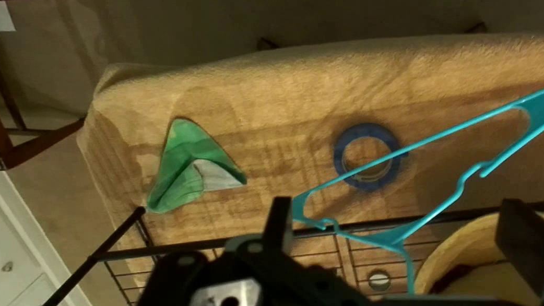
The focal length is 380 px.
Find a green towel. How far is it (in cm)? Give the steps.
Position in the image: (198, 169)
Edge pixels: (171, 122), (197, 197)
Size in pixels = √((197 - 171)² + (197 - 122)²) = 79 px
Physical size ≈ 14.0 cm
Depth = focal length × physical size / size in pixels = 380 × 14.0 / 79 = 67.3 cm
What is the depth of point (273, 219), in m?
0.14
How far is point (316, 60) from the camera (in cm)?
58.0
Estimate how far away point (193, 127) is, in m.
0.64
